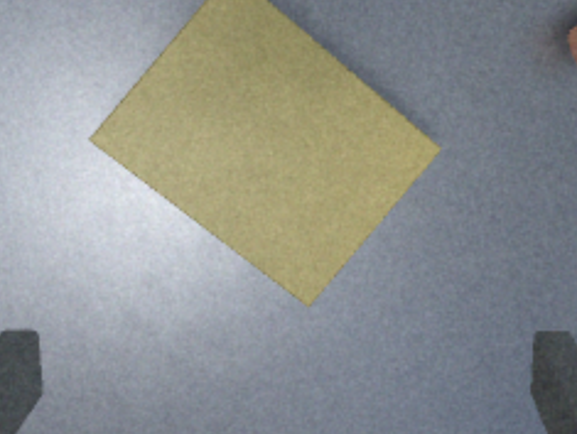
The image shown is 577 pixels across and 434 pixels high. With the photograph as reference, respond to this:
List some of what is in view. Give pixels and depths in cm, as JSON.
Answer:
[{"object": "box", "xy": [266, 140], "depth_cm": 35.0}]

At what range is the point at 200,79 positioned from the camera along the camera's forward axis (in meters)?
0.342

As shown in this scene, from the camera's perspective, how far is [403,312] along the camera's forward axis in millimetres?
397

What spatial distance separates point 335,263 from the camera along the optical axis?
36.6 centimetres

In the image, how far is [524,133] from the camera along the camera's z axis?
14.94 inches

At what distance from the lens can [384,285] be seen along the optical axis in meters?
0.393

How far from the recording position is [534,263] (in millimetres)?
396
